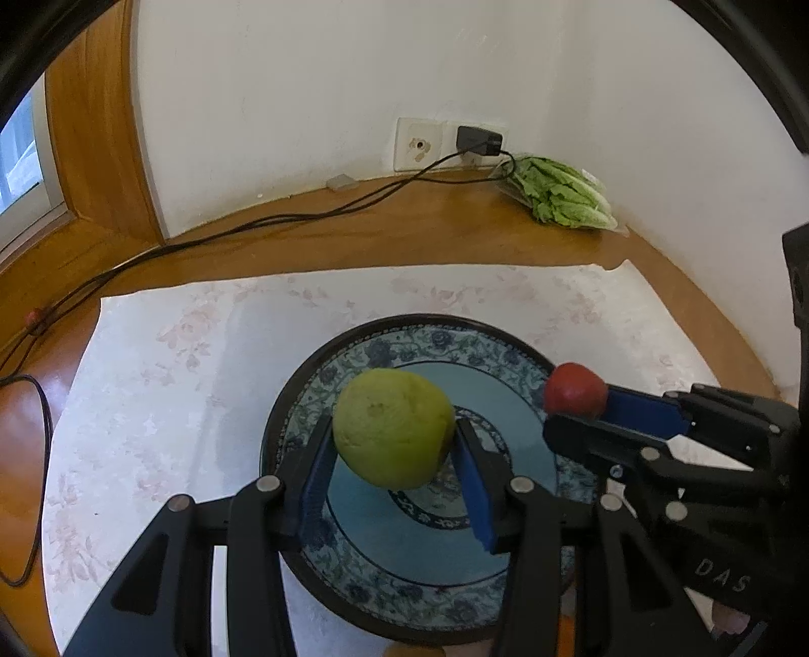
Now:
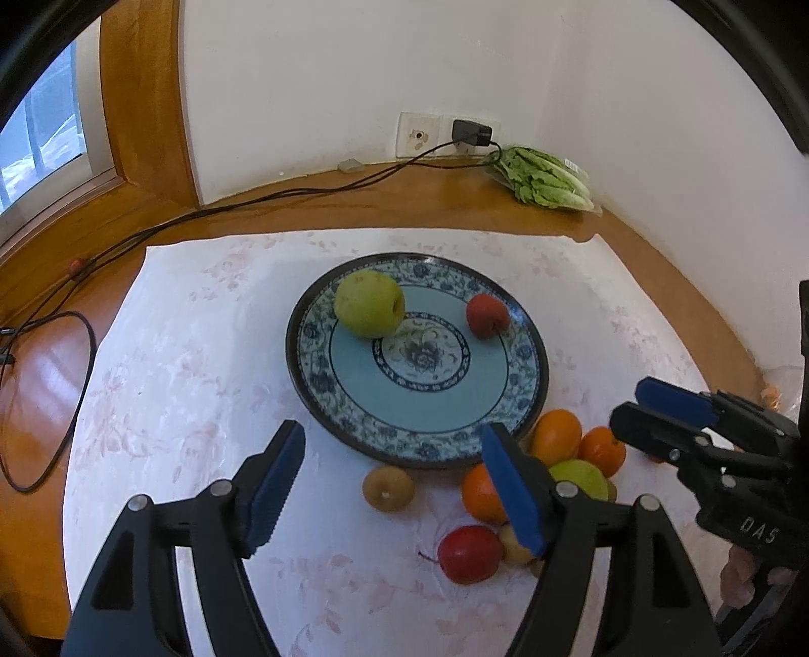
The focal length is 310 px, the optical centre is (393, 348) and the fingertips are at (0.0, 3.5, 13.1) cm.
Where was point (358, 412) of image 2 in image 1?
[369, 569]
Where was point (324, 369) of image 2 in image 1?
[318, 510]
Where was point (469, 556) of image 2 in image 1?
out of view
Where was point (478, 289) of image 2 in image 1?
[517, 363]
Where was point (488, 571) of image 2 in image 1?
out of view
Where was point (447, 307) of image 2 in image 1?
[479, 392]
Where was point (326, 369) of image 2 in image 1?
[321, 510]
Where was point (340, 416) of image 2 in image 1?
[345, 580]
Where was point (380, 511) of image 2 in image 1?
out of view
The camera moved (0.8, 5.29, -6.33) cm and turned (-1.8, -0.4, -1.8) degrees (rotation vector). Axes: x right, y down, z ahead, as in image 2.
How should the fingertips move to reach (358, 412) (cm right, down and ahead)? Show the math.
In image 1: (369, 569)
Lens distortion: too large to triangulate
Depth by eye ≈ 17.2 cm
Right of the camera = (x − centre x) × depth ÷ focal length = (358 − 393) × 17.2 ÷ 310 = -1.9 cm
Down from the camera = (y − centre y) × depth ÷ focal length = (412 − 348) × 17.2 ÷ 310 = 3.6 cm
From the fingertips = (right, down, depth) − fingertips = (-1.9, 3.6, 17.2) − (0.0, 3.5, 13.1) = (-1.9, 0.1, 4.1) cm
Between the fingers? no
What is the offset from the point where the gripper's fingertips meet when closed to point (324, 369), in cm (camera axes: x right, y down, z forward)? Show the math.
In image 1: (318, 510)
Lens distortion: too large to triangulate
Depth by eye ≈ 18.5 cm
Right of the camera = (x − centre x) × depth ÷ focal length = (324 − 393) × 18.5 ÷ 310 = -4.1 cm
Down from the camera = (y − centre y) × depth ÷ focal length = (369 − 348) × 18.5 ÷ 310 = 1.3 cm
From the fingertips = (right, down, depth) − fingertips = (-4.1, 1.3, 18.5) − (0.0, 3.5, 13.1) = (-4.1, -2.2, 5.4) cm
Between the fingers? no
